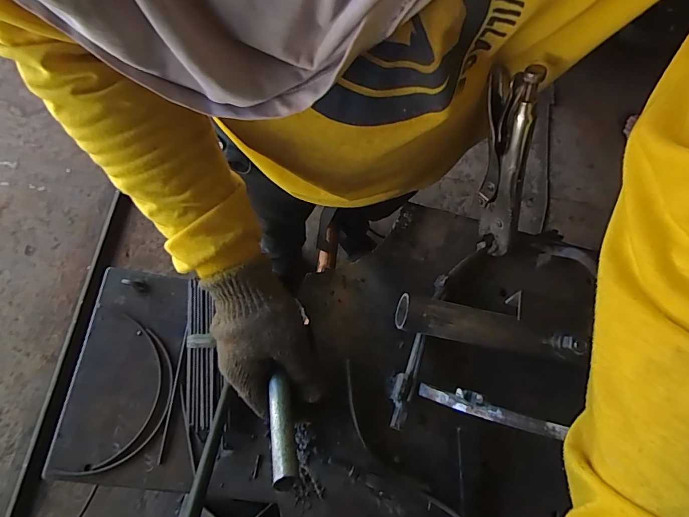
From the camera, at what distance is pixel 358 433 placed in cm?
36.1

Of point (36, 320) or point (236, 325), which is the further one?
point (36, 320)

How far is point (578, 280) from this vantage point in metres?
0.422

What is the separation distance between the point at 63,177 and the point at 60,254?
0.251m

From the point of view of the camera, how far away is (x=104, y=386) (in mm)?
614

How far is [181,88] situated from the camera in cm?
26.7

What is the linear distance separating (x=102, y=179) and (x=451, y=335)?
1274 mm

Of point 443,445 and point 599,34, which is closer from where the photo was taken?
point 599,34

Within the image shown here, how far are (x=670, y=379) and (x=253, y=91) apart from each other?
0.274m

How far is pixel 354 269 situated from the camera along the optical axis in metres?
0.396

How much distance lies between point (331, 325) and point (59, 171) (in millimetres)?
1268

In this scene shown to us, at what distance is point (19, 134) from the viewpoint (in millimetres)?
1290

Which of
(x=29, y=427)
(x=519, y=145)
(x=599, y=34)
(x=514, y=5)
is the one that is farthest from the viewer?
(x=29, y=427)

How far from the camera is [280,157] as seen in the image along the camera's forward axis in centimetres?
35.6

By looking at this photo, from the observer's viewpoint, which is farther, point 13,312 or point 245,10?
point 13,312

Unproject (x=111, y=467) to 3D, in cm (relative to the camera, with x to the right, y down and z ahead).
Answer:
(-34.5, 30.8, 59.4)

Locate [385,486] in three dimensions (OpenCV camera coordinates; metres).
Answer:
(0.036, 0.202, 0.358)

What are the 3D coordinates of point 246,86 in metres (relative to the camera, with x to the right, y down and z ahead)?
(-0.059, -0.104, 0.242)

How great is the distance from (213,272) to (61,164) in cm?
124.0

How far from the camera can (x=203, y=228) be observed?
31.5 cm

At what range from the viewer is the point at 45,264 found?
3.816 feet

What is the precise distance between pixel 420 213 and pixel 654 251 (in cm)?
22.1

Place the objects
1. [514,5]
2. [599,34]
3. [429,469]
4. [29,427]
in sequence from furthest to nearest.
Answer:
[29,427]
[429,469]
[599,34]
[514,5]
